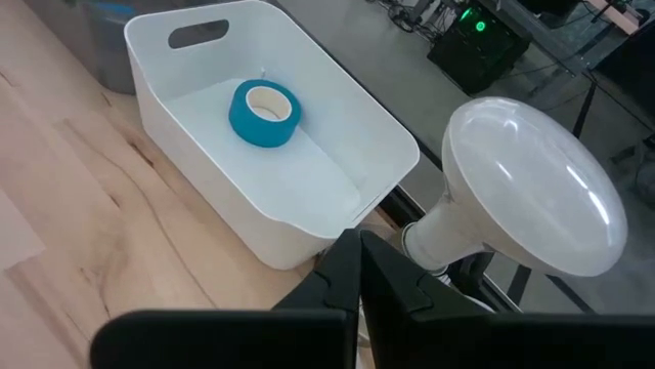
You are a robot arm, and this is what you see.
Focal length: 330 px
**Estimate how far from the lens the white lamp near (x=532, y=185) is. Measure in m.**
Maybe 0.136m.

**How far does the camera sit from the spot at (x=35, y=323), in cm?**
The depth is 17.8cm.

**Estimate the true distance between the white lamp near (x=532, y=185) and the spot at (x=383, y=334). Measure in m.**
0.100m or so.

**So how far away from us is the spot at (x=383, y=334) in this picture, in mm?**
About 76mm from the camera.

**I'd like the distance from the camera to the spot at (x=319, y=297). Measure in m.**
Its depth is about 0.063m.

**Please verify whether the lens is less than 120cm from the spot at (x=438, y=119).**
No.

